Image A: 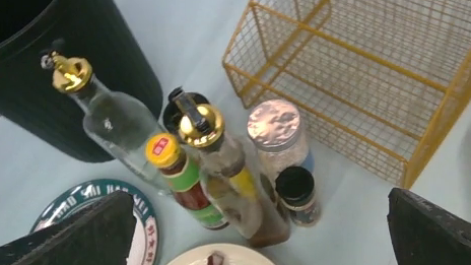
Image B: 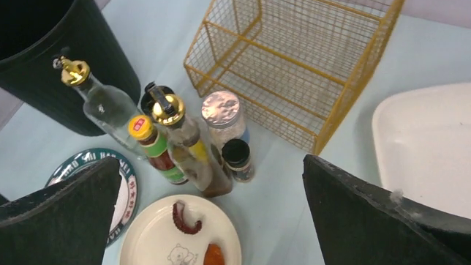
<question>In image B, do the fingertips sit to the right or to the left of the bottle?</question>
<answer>right</answer>
